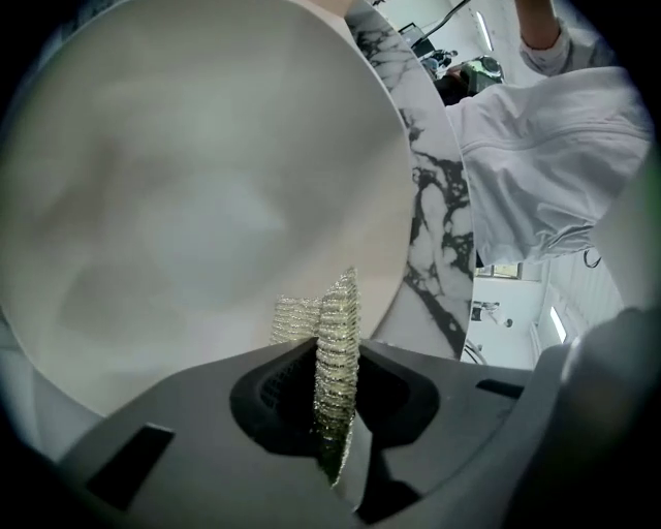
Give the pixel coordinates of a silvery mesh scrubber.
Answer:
(333, 341)

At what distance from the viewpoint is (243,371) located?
59mm

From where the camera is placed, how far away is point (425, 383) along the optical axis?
1.88 inches

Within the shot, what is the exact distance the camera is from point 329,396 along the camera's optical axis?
0.257 ft

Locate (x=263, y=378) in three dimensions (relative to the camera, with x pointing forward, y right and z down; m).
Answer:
(0.056, -0.028, 0.051)

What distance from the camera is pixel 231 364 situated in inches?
2.46

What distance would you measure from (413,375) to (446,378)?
1.4 cm

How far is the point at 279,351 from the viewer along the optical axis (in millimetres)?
80

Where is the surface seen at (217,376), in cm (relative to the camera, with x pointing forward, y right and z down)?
(5.2, -5.0, 5.1)

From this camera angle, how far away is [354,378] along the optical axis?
7.7 cm

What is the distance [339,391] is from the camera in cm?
7.7

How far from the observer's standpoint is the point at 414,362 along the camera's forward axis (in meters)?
0.064
